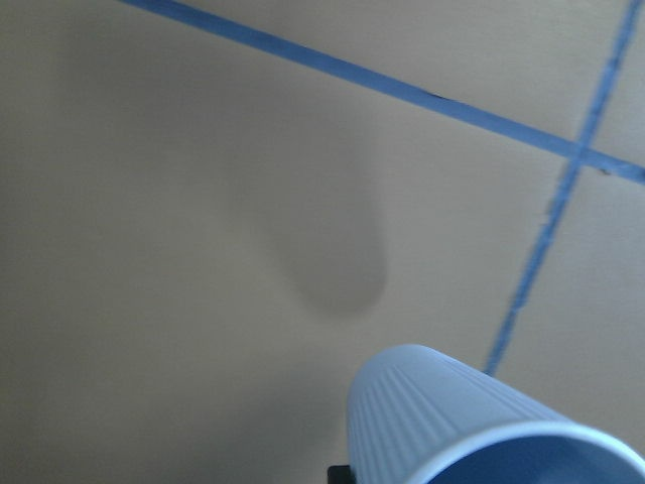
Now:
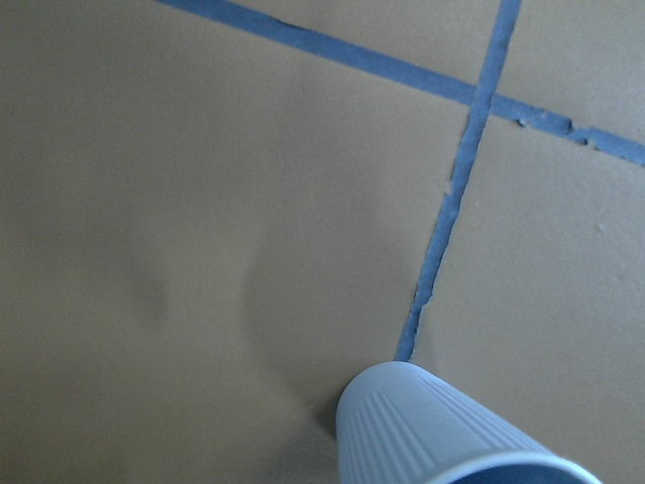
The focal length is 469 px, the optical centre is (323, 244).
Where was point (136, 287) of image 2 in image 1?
[309, 284]
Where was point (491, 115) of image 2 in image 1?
[583, 165]
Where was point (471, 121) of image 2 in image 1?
[567, 169]
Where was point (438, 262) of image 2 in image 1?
[534, 276]
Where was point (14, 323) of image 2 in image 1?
[223, 305]
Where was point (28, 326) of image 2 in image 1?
[233, 308]
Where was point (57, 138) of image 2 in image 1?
[263, 175]
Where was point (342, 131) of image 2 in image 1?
[467, 175]
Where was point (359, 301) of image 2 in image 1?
[470, 303]
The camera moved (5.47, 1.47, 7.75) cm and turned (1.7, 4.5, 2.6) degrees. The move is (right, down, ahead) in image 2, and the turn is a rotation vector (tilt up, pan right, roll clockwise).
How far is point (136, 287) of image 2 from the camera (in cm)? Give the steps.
In image 1: (309, 284)
Lens distortion: small
With the camera's turn undone = (309, 284) rotated by (-1.7, -4.5, -2.6) degrees = (274, 300)
Shift in x = 274 - 136 = 138 px
Pixels from centre = 274 - 323 = -49 px
Depth = (focal length * move right - pixels from centre * move ahead) / shift = (469 * 5.47 - (-49) * 7.75) / 138 = (2565.43 - (-379.75)) / 138 = 2945.18 / 138 = 21.3 cm
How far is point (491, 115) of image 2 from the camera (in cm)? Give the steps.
In image 1: (583, 165)
Lens distortion: small
With the camera's turn undone = (583, 165) rotated by (-1.7, -4.5, -2.6) degrees = (532, 172)
Shift in y = 172 - 115 = 57 px
Pixels from centre = 172 - 244 = -72 px
Depth = (focal length * move down - pixels from centre * move ahead) / shift = (469 * 1.47 - (-72) * 7.75) / 57 = (689.43 - (-558)) / 57 = 1247.43 / 57 = 21.9 cm
